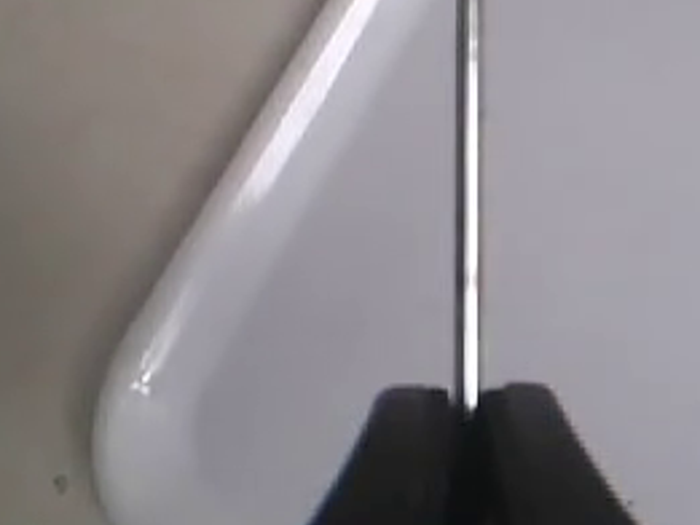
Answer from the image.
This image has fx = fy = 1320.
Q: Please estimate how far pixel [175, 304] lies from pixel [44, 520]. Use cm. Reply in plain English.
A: The direct distance between pixel [175, 304] and pixel [44, 520] works out to 5.6cm.
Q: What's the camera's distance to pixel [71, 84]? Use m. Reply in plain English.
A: Measured from the camera, pixel [71, 84] is 0.344m away.
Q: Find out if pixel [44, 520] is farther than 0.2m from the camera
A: Yes.
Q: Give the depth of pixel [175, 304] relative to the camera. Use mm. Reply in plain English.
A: The z-distance from the camera to pixel [175, 304] is 294mm.
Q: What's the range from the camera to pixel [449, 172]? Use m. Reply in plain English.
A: Pixel [449, 172] lies at roughly 0.274m from the camera.
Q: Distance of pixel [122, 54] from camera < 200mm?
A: No.
